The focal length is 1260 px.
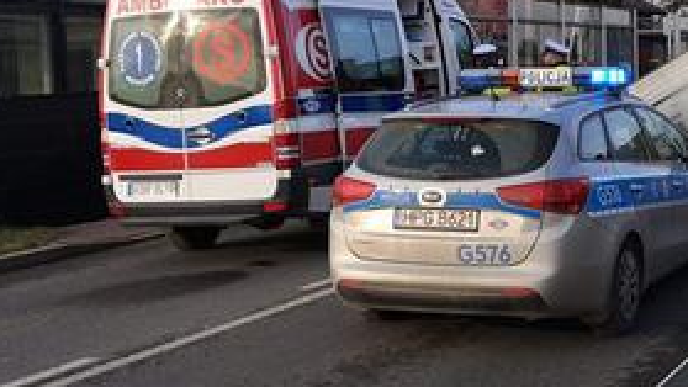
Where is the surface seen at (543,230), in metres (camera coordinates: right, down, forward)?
(1.17, 0.22, 7.33)

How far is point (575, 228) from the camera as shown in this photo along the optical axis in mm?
7379

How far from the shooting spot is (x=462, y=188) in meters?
7.56

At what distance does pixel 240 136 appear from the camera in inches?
446

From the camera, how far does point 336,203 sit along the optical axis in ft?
26.5

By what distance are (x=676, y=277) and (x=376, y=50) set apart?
4326 millimetres

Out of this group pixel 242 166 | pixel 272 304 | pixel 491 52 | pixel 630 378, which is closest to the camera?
pixel 630 378

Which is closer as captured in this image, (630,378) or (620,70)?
(630,378)

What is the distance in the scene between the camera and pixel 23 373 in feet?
25.1

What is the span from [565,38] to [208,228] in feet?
81.2

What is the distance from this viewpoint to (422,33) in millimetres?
14477

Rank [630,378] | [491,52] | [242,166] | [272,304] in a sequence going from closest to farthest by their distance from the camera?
1. [630,378]
2. [272,304]
3. [242,166]
4. [491,52]

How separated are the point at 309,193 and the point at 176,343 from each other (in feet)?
10.9

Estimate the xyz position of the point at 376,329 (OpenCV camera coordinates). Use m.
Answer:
(0.21, 0.88, 8.28)

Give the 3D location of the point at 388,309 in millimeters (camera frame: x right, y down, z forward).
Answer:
(280, 723, 7922)

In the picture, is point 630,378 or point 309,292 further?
point 309,292

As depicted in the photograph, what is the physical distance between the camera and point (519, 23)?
3207cm

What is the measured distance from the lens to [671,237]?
8.81m

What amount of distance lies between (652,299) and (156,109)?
507 cm

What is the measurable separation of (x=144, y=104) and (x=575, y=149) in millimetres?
5196

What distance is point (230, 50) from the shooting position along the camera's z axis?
1140 centimetres

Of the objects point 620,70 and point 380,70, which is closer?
point 620,70

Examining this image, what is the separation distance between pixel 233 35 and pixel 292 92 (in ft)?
2.47
